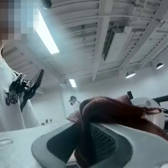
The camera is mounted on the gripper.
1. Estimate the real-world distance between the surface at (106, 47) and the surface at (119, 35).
2.5 feet
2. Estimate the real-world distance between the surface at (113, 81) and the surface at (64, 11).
15.1 feet
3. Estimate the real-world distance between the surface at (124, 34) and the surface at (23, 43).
8.4 feet
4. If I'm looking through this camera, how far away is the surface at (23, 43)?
4.3 feet
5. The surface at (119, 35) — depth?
5.8 feet
